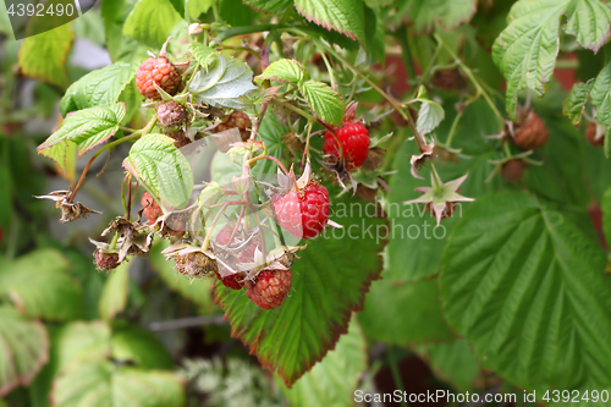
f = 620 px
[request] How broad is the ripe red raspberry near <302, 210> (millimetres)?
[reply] 17 mm.
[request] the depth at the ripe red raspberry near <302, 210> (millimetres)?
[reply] 196 mm.
